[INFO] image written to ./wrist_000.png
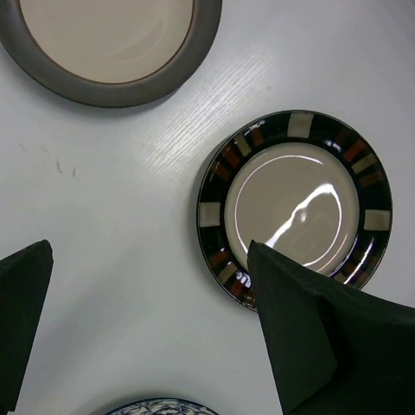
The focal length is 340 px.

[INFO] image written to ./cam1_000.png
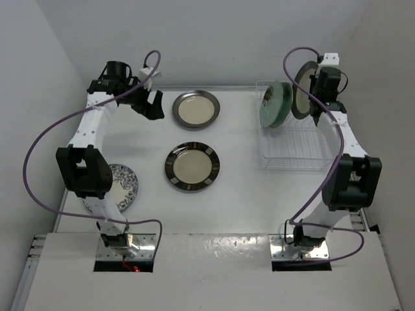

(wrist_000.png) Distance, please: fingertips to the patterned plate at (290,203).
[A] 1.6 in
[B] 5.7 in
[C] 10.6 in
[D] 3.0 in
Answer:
[C] 10.6 in
